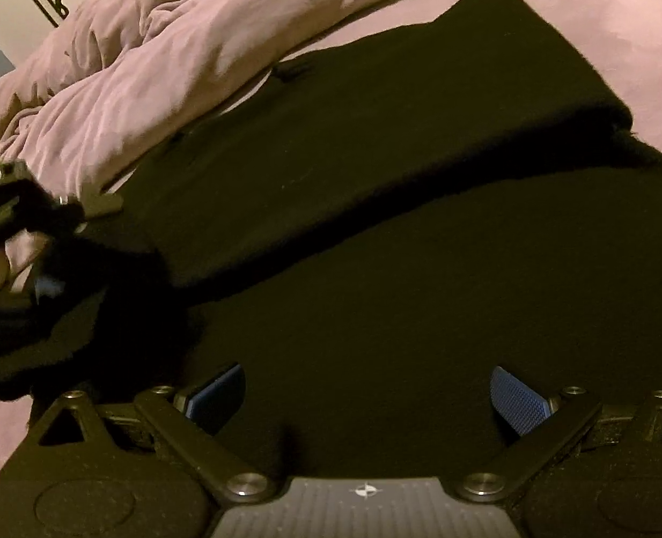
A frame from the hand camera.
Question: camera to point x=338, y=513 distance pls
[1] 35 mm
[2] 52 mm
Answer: 2

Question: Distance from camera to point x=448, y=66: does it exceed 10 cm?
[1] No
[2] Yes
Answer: 2

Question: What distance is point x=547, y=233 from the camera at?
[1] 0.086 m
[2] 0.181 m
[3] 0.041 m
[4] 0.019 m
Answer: 2

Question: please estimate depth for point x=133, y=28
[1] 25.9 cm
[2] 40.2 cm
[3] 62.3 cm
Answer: 3

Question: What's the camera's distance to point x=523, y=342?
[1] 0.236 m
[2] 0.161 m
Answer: 2

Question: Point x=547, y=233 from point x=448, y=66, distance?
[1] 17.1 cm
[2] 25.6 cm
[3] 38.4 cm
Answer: 1

